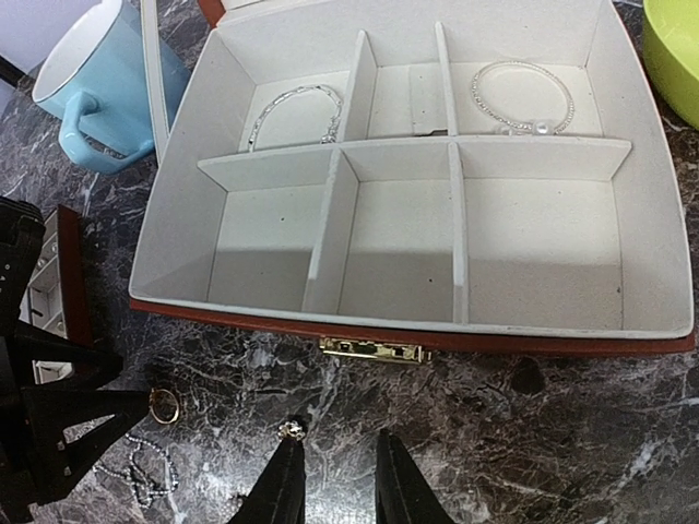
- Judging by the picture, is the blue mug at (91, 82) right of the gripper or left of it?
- left
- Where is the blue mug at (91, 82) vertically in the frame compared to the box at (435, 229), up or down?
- up
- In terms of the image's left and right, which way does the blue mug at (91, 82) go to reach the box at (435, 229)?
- right
